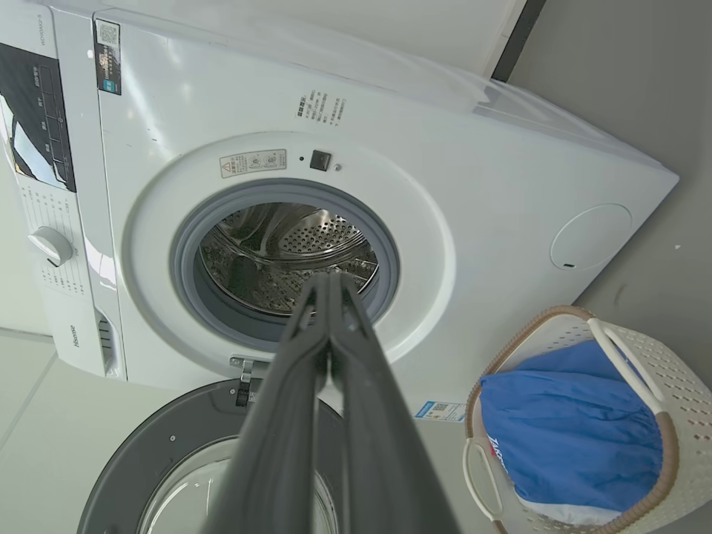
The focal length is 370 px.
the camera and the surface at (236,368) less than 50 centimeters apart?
no

